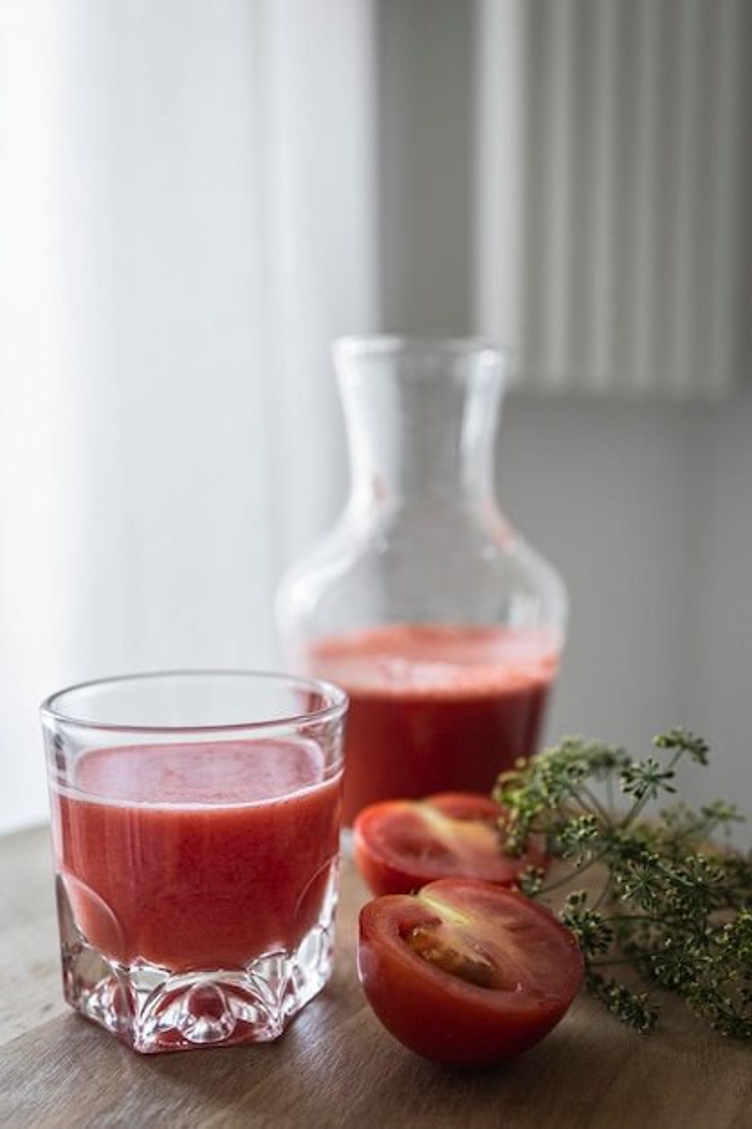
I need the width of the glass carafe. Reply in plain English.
The glass carafe measures 0.103 m across.
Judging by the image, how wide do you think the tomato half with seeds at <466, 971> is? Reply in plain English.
For the tomato half with seeds at <466, 971>, the width is 0.059 m.
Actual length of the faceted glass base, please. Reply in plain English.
In the real world, the longest dimension of the faceted glass base is about 0.072 m.
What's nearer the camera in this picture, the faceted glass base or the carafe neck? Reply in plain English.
In the depth comparison of the faceted glass base and the carafe neck, the closer one is the faceted glass base.
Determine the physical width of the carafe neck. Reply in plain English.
The estimated width of the carafe neck is 0.061 m.
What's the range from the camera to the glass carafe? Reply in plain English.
The glass carafe appears at a camera distance of 0.784 m.
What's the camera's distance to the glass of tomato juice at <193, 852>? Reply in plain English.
The glass of tomato juice at <193, 852> has a depth from the camera of 0.565 m.
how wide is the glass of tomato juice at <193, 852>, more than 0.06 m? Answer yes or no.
Yes.
